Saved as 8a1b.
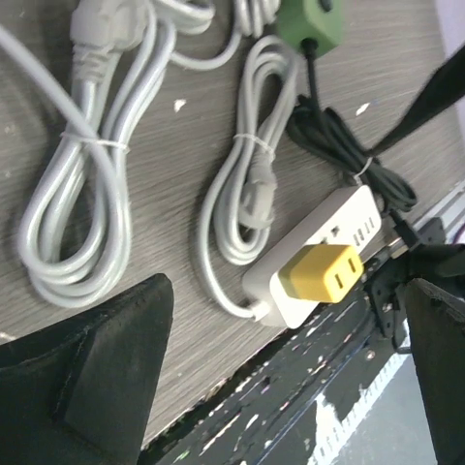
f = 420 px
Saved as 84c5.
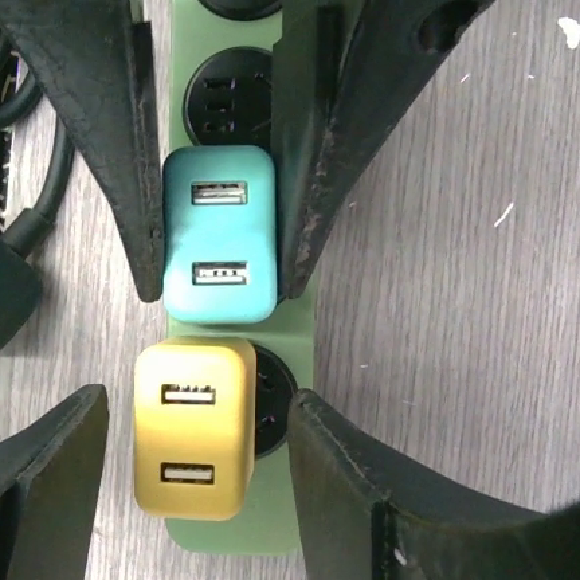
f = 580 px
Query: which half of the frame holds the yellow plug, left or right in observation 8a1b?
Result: right
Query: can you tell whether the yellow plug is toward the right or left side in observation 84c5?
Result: left
